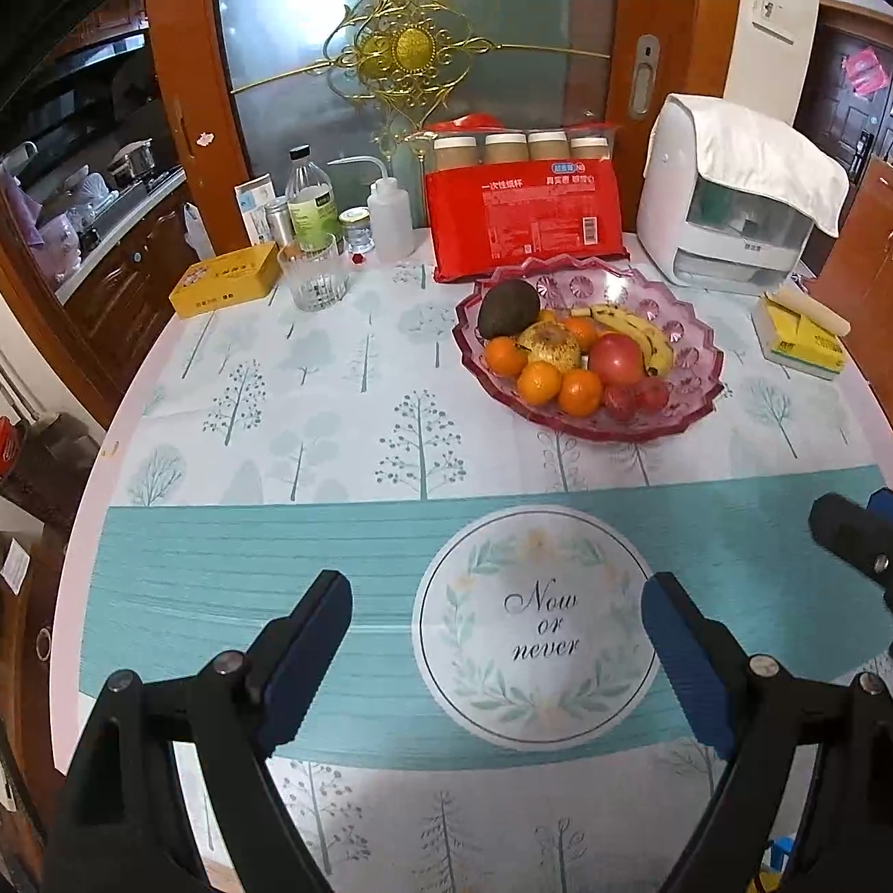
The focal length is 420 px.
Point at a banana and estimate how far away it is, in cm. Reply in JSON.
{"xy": [639, 334], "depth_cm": 42.2}
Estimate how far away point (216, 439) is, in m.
0.41
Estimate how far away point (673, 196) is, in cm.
45.2
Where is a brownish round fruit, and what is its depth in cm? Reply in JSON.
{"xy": [551, 345], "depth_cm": 39.0}
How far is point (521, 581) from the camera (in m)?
0.34
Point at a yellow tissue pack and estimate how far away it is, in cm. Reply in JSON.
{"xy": [800, 334], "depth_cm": 44.1}
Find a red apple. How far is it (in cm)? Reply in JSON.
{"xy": [615, 358], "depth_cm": 38.6}
